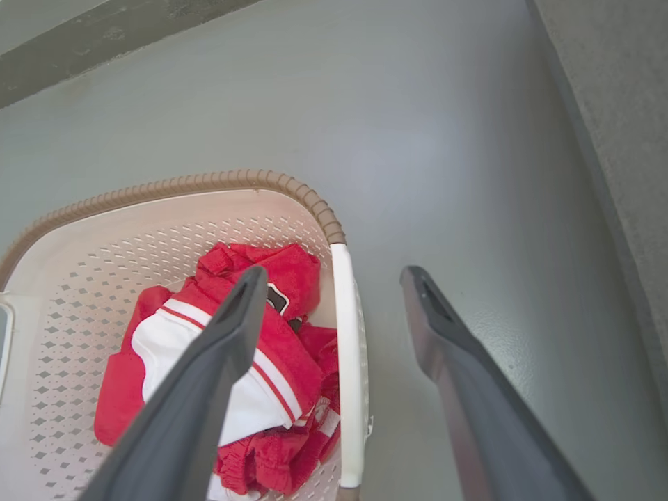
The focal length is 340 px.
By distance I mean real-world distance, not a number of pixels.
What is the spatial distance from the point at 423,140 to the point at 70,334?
1.208 feet

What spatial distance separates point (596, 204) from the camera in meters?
0.275

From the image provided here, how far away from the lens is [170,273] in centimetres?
32.1

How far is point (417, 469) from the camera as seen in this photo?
26.4 cm

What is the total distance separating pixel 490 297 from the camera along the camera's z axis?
0.921 ft

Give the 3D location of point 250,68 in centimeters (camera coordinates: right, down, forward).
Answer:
(-10.6, -23.4, 43.1)

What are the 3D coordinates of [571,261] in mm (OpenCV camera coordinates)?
(187, 9, 270)

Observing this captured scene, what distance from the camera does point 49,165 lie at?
509 millimetres

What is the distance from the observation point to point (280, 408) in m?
0.229

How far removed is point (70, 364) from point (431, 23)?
0.489 metres

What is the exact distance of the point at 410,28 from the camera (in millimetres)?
374

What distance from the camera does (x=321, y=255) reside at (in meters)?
0.270

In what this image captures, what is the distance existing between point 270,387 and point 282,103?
1.044 ft

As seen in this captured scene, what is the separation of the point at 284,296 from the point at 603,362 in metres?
0.239

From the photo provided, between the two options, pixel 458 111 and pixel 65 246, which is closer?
pixel 65 246

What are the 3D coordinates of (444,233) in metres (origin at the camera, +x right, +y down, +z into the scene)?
(0.099, -0.015, 0.305)

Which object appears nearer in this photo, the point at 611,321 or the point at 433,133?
the point at 611,321

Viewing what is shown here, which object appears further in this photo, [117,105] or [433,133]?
[117,105]

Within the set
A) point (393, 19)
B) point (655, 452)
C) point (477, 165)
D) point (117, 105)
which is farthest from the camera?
point (117, 105)

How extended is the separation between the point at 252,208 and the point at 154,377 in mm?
156

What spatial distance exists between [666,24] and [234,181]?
0.240 metres

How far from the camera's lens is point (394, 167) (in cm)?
33.5

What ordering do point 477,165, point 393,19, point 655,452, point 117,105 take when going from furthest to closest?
point 117,105 → point 393,19 → point 477,165 → point 655,452
